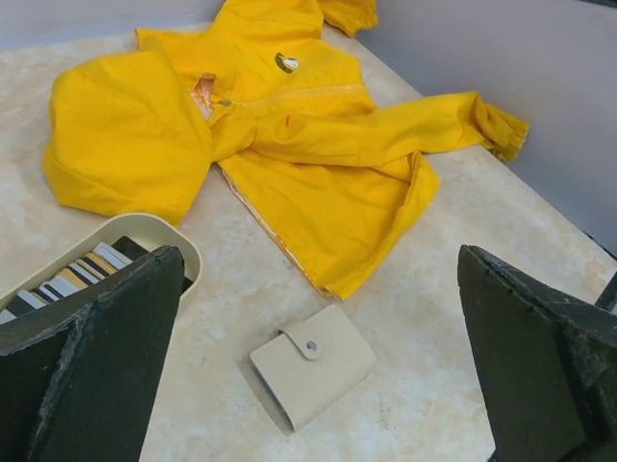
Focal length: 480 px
Would a 50 mm advance of the TCP along its approach vector fall short of the card holder at 315,361?
[1] Yes [2] No
=> [1]
Please report the left/right offset of the card holder at 315,361 from the gripper. (Unit: mm)
=> 3 mm left.
